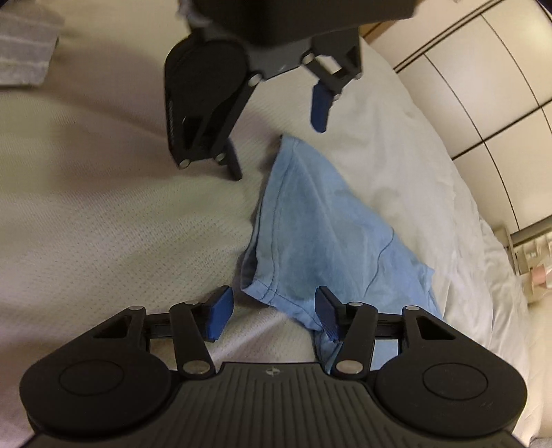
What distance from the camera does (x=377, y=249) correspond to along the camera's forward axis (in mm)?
256

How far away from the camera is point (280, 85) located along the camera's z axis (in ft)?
0.803

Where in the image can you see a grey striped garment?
[24, 52]

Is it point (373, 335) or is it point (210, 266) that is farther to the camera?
point (210, 266)

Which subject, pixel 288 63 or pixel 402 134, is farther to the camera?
pixel 402 134

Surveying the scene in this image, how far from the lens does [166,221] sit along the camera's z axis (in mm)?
139

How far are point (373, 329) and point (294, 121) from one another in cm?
21.9

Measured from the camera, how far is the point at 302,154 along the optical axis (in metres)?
0.224

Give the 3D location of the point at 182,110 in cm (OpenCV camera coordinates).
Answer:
(-4.9, -6.6, 11.7)

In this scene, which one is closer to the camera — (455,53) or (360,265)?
(360,265)

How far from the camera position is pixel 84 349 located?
5.4 cm

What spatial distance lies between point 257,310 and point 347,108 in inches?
11.83

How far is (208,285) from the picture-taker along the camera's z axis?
0.470 feet

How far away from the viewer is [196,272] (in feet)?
0.463

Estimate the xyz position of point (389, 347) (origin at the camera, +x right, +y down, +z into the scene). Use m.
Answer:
(0.095, 0.093, 0.191)

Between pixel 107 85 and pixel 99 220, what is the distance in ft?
0.354

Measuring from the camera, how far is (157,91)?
16.0 centimetres

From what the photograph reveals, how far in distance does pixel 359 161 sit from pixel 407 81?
168.3 centimetres
